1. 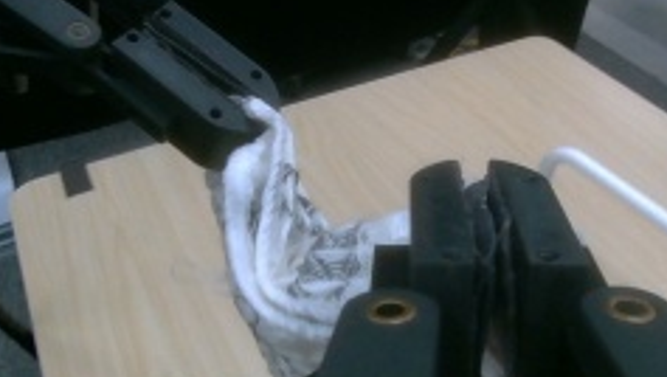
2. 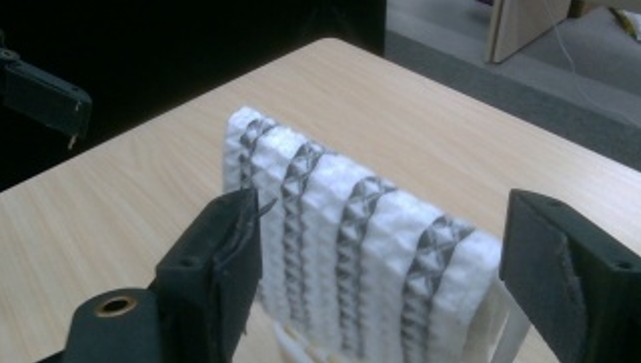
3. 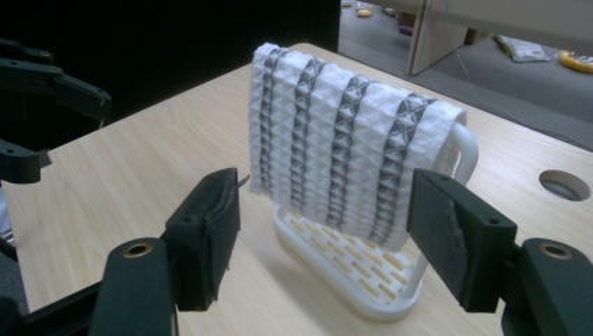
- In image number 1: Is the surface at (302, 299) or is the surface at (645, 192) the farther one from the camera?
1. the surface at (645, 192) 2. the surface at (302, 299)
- 1
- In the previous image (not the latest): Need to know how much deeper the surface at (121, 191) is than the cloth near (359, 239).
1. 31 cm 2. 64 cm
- 1
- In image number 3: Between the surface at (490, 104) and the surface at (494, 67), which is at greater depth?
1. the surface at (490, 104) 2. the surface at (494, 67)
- 2
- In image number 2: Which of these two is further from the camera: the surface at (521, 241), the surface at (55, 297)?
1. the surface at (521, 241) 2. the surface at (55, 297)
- 2
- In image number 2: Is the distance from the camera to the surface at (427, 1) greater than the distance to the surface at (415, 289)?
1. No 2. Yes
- 2
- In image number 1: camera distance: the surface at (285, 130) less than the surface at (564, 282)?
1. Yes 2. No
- 2
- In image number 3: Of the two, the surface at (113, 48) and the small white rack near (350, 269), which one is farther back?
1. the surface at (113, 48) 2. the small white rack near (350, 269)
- 1
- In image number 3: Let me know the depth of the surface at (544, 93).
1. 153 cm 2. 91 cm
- 1
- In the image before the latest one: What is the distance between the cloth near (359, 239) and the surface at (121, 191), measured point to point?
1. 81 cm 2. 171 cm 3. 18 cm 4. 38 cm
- 4
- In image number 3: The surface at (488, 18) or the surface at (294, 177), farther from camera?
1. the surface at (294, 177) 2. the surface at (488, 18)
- 2
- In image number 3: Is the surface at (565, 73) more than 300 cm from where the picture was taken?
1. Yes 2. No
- 2
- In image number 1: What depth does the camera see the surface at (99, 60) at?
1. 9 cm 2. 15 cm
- 2
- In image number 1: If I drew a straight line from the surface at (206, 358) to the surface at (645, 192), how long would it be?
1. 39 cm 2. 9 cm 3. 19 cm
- 1
